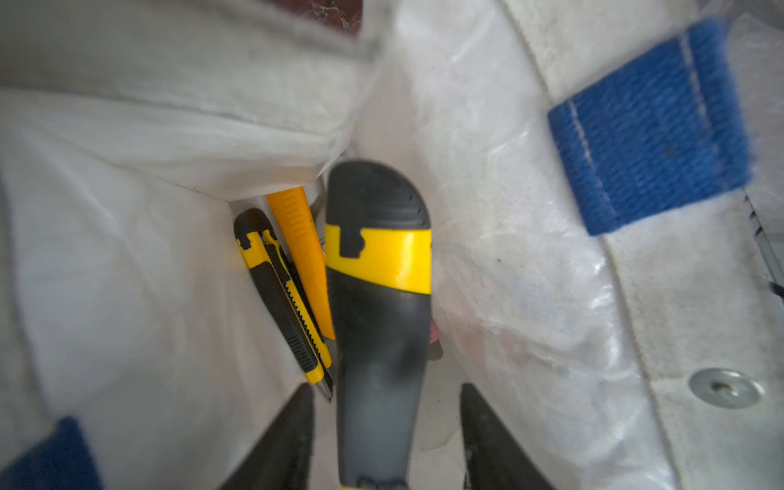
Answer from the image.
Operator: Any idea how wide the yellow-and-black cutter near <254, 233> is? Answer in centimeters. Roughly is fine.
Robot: 3 centimeters
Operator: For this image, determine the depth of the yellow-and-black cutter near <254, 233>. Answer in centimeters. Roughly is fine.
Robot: 21 centimeters
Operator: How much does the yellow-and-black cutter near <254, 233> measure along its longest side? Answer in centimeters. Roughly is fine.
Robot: 16 centimeters
